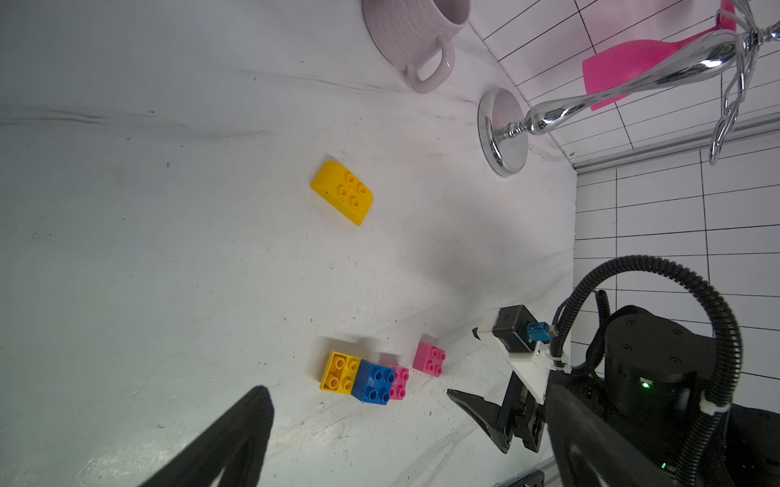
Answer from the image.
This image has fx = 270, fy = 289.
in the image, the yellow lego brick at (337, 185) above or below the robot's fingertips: above
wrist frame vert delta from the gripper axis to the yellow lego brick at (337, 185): 0.6 inches up
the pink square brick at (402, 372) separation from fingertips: 9.1 inches
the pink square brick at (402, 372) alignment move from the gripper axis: 0.1 inches left / 6.8 inches down
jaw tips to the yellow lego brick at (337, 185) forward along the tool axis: 8.0 inches
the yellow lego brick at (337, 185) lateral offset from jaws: 2.6 inches left
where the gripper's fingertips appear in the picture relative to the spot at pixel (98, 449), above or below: above
